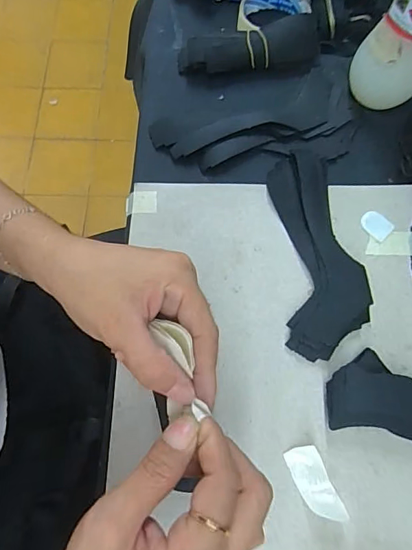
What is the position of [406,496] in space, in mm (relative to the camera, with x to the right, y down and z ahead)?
(157, 173, 332)

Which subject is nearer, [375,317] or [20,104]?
[375,317]

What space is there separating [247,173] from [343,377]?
20.7 centimetres

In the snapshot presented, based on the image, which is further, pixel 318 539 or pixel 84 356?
pixel 84 356

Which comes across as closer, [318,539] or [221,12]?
[318,539]

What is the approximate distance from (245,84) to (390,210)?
203 mm

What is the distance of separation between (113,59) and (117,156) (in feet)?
1.20

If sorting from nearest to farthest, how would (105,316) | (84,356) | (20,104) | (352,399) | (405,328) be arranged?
1. (105,316)
2. (352,399)
3. (405,328)
4. (84,356)
5. (20,104)

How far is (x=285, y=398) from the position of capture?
35.1 centimetres

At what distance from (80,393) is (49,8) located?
1.49 m

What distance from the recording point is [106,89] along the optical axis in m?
1.31

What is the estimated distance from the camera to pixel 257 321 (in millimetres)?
365

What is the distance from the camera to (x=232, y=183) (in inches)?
15.55

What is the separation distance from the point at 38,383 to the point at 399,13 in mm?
469

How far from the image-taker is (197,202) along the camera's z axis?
0.39 metres

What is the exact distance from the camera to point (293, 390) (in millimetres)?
353

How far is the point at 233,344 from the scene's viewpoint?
36.1 centimetres

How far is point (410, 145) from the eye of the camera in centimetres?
39.6

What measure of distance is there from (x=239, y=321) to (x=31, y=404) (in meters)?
0.21

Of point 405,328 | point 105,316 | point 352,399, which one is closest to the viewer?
point 105,316

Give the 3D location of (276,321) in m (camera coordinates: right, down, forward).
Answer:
(0.063, 0.040, 0.364)

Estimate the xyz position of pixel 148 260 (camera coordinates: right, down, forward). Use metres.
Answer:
(-0.032, -0.009, 0.219)

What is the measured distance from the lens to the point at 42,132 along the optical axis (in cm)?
125.9
